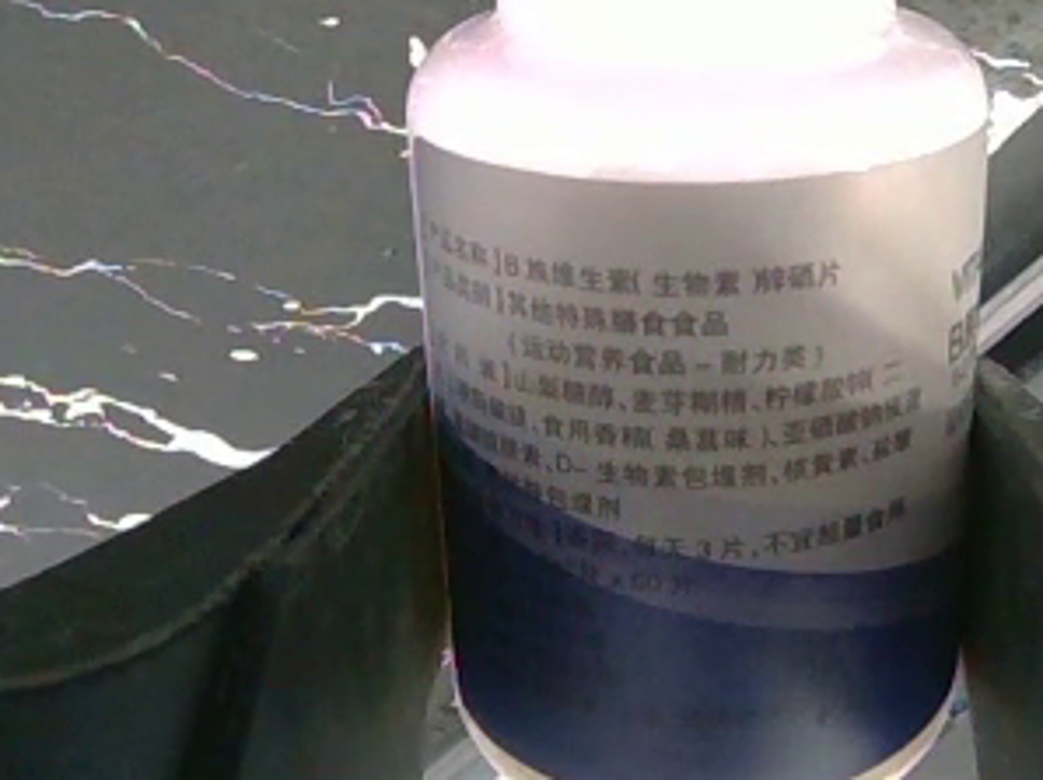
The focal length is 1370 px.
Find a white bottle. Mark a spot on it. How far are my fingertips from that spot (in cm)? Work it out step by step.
Where the fingertips would meet: pixel (701, 368), depth ≈ 14.9 cm
White bottle: pixel (701, 162), depth ≈ 10.0 cm
Ahead = object depth - fingertip depth = 10.0 - 14.9 = -4.9 cm
Right of the fingertips ≈ 0.1 cm
Down from the fingertips ≈ -2.1 cm
Total distance = sqrt(ahead^2 + right^2 + down^2) = sqrt((-4.9)^2 + 0.1^2 + (-2.1)^2) = 5.3 cm
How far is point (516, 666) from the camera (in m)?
0.12
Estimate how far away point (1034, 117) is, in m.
0.22
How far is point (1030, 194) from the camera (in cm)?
23.5
